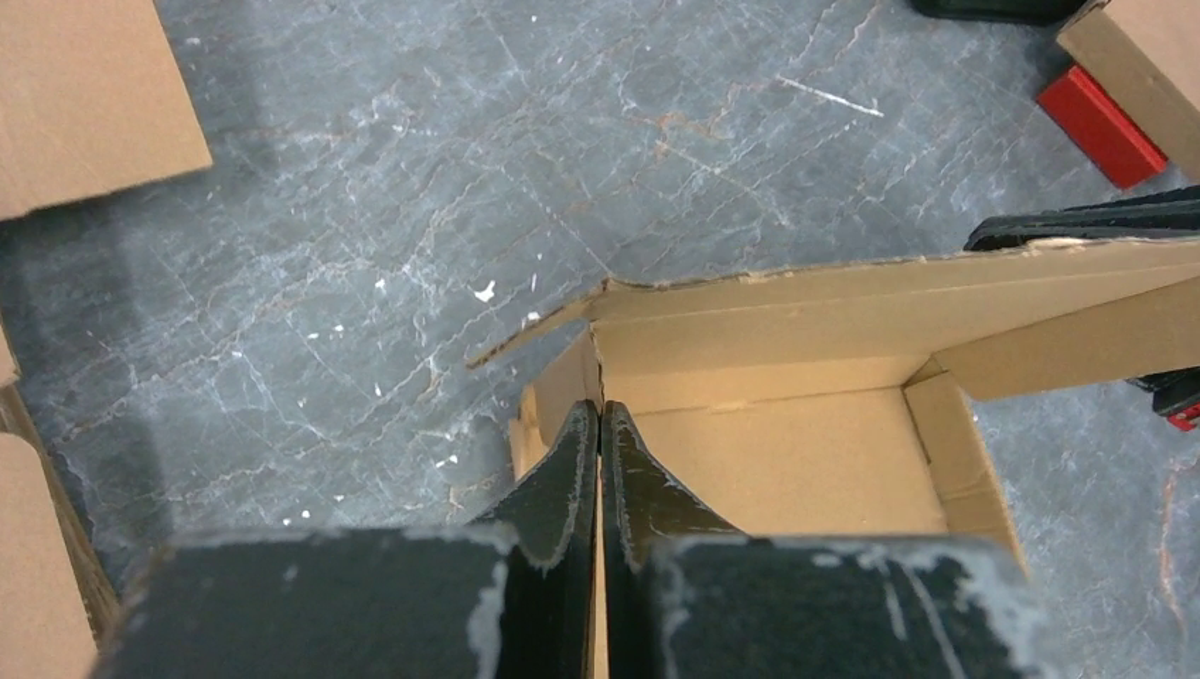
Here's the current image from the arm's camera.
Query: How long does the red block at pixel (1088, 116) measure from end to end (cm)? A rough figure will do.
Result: Roughly 8 cm at its longest.
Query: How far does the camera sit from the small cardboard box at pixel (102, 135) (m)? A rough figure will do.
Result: I'd say 0.21 m.
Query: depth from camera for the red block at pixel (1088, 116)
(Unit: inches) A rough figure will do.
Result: Close to 15 in.
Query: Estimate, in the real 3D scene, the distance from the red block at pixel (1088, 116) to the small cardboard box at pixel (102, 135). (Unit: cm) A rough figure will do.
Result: It's about 50 cm.
